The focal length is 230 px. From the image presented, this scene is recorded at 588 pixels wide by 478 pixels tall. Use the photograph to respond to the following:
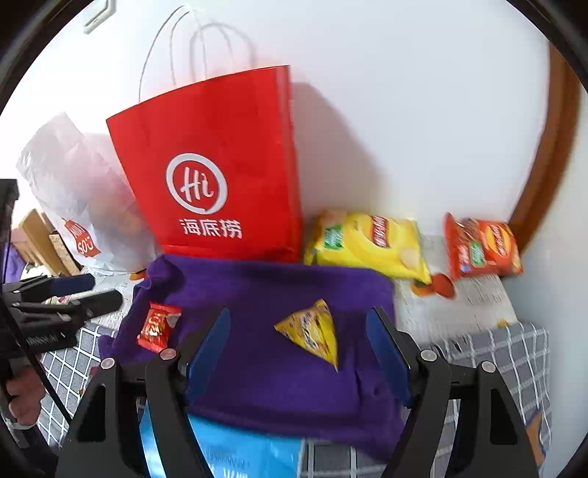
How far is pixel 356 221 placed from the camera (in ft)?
1.10

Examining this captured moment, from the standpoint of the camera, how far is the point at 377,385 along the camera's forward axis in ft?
0.58

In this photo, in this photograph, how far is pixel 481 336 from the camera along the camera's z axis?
21.8 cm

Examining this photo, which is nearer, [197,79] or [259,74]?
[259,74]

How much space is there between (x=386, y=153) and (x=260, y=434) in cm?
37.0

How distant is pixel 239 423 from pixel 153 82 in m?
0.44

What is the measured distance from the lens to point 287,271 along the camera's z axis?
300 millimetres

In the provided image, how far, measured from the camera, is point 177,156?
208mm

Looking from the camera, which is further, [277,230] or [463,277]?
[463,277]

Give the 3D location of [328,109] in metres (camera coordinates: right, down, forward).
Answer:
(0.040, -0.188, 0.259)

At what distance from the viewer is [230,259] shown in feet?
1.03

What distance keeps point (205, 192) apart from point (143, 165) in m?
0.09

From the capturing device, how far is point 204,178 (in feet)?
0.74

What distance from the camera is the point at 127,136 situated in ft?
0.61

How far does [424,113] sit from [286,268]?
0.30 meters

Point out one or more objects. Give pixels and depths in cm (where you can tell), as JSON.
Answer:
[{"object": "cloth", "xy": [279, 371], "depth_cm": 22.3}, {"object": "blue packet", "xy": [228, 452]}, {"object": "yellow chip bag", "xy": [368, 245], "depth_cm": 31.2}, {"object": "orange-red chip bag", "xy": [481, 250], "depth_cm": 29.5}]

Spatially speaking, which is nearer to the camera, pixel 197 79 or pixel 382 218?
pixel 197 79

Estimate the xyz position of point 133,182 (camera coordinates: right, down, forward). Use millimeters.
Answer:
(-222, -91, 235)
